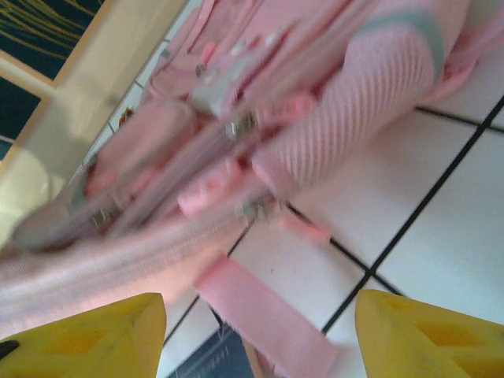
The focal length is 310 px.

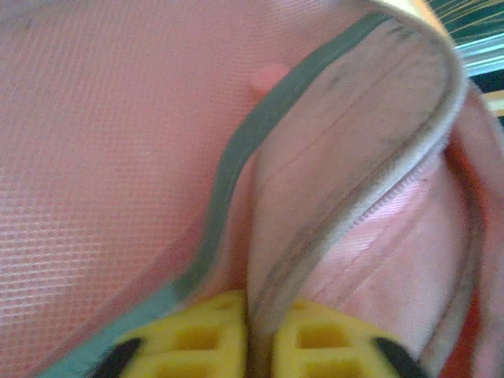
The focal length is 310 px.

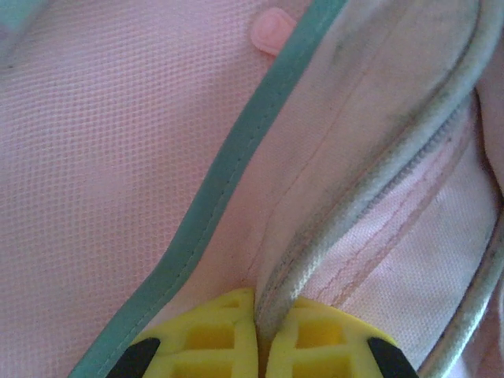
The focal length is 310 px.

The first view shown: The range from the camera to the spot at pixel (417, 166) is 18 cm.
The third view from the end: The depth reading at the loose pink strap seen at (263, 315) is 15 cm.
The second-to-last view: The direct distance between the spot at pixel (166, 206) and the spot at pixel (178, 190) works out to 1 cm.
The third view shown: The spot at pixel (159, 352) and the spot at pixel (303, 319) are 3 cm apart.
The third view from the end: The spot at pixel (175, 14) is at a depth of 66 cm.
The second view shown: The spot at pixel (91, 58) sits 14 cm from the camera.
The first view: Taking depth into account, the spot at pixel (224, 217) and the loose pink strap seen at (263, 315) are 6 cm apart.
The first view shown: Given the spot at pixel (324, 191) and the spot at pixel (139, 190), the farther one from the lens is the spot at pixel (324, 191).
